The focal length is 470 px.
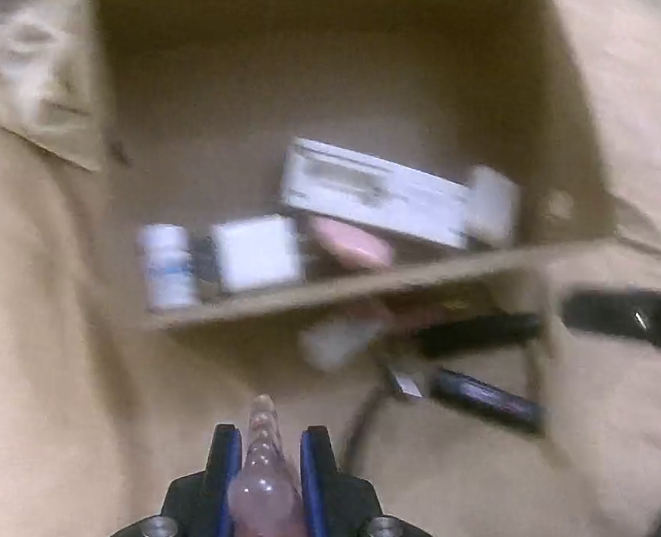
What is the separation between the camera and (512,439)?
265mm

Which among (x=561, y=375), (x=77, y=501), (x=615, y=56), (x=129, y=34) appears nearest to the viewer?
(x=77, y=501)

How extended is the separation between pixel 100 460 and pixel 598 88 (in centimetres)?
61.5

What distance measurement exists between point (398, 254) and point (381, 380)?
84 mm

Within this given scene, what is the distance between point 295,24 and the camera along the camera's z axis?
29.0 centimetres

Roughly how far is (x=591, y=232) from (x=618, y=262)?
4.75 inches

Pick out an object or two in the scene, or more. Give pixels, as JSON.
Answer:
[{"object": "cardboard box", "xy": [336, 297]}]

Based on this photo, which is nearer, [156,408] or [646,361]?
[156,408]

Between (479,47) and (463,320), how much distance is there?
21.6cm

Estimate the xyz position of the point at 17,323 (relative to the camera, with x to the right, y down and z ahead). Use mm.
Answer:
(-186, 30, 232)

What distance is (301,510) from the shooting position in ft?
0.28

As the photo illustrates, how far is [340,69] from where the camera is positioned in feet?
1.01

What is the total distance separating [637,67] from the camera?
21.89 inches

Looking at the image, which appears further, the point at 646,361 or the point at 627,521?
the point at 646,361

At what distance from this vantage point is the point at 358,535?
7.4 cm

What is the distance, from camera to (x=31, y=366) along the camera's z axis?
8.79 inches

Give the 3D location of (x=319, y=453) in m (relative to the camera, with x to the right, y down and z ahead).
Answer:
(-0.002, 0.043, 0.103)

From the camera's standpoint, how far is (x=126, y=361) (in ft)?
0.78
